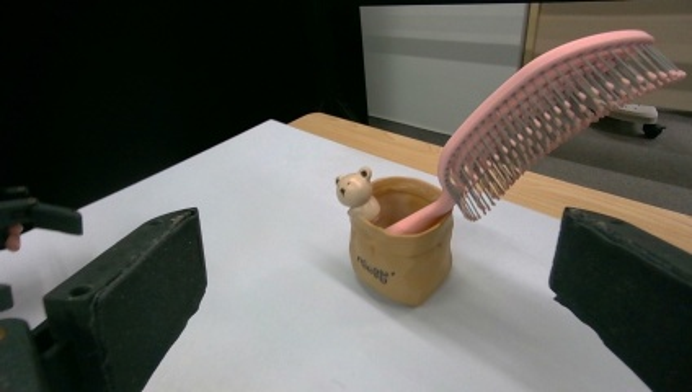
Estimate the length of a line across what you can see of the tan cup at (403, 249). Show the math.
True size ≈ 10.4 cm
Edge pixels: (387, 177), (416, 306)
Apparent size = sqrt((416 - 387)^2 + (306 - 177)^2) = 132 px
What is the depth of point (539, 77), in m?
0.161
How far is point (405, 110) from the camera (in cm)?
168.0
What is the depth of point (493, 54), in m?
1.264
